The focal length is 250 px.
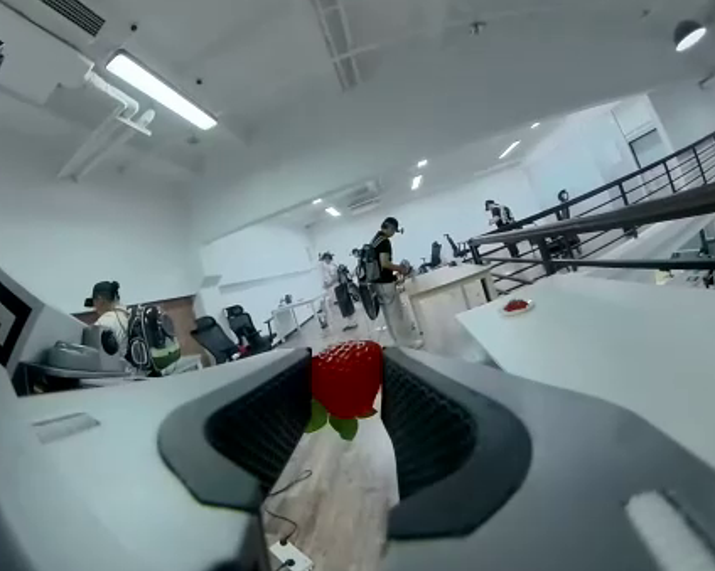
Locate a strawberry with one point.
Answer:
(346, 378)

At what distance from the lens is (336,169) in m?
2.912

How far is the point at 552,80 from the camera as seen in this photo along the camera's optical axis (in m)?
2.260

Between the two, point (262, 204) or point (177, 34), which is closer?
point (177, 34)

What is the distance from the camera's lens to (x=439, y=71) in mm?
2454

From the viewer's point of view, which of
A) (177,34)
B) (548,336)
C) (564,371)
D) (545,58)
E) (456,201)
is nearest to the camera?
(564,371)

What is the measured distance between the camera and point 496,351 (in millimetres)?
796

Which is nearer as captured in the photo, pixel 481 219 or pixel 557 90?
pixel 557 90

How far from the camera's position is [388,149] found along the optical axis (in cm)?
279.8

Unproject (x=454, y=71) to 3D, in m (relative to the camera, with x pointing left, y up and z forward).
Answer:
(-1.311, 2.698, 2.428)

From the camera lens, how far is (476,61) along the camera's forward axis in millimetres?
2340

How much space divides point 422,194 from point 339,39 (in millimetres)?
4573

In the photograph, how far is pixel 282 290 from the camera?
19.427 ft

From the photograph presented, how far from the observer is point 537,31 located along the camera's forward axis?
2015mm

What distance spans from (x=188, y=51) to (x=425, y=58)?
9.361 ft

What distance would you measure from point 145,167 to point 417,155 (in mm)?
3590

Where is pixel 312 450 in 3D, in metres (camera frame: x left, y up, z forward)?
(0.319, -1.245, 1.805)

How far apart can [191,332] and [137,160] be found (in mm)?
2197
